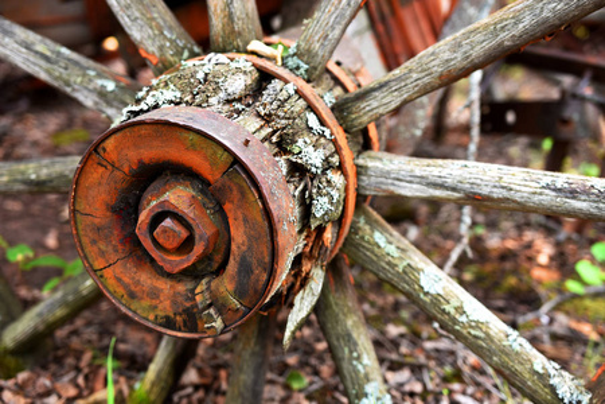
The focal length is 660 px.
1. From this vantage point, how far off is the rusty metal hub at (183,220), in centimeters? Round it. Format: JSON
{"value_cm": 45}
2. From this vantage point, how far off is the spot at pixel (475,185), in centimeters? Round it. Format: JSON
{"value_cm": 49}
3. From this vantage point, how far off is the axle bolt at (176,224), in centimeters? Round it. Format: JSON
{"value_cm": 44}
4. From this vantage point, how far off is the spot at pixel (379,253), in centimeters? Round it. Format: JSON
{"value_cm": 55}
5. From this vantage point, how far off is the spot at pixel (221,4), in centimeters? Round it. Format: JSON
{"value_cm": 52}
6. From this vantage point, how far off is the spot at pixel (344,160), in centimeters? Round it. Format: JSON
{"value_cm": 50}
